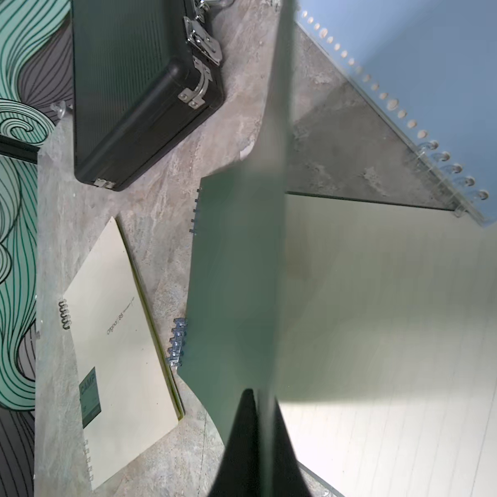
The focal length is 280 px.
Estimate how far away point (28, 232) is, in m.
0.63
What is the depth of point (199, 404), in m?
0.26
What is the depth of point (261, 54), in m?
0.27
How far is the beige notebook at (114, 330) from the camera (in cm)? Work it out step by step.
Actual span ≈ 26.5 cm
Edges: (98, 239), (137, 455)
Apparent span = sqrt((137 - 98)^2 + (455 - 239)^2) = 219 px
Distance = focal length * actual span / apparent span = 280 * 26.5 / 219 = 33.9 cm
